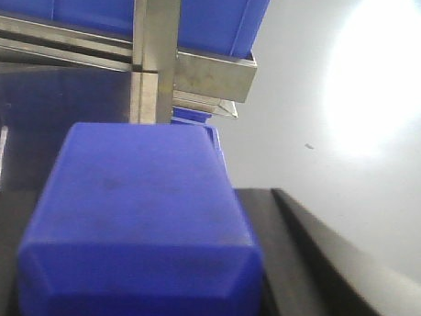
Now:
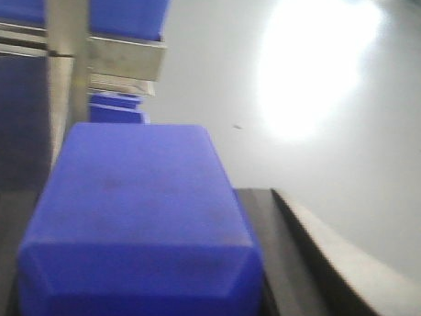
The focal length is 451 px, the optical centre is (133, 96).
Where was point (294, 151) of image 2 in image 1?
[371, 177]
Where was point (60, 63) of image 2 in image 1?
[143, 79]
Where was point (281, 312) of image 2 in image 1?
on the gripper
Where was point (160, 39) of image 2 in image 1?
[249, 56]
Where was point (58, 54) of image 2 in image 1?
[142, 69]
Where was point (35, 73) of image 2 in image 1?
[116, 87]
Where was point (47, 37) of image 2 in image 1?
[132, 50]
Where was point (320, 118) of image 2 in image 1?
[401, 143]
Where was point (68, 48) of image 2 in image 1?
[153, 62]
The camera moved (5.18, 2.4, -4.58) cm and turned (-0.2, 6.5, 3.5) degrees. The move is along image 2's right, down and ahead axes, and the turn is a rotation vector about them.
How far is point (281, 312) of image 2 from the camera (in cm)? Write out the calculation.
Same point in image 1: it moves with the camera, so can't triangulate
Depth ≈ 7.3 cm
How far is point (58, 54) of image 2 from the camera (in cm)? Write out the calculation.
Same point in image 1: (142, 69)
Lens distortion: small
Corrected for the turn = (142, 69) rotated by (0.2, -6.5, -3.5) degrees = (89, 68)
Shift in x = 89 - 58 = 31 px
Pixels from centre = 89 - 133 = -44 px
Depth = (focal length × move right - pixels from centre × move ahead) / shift = (451 × 5.18 - (-44) × (-4.58)) / 31 = (2336.18 - 201.52) / 31 = 2134.66 / 31 = 68.9 cm
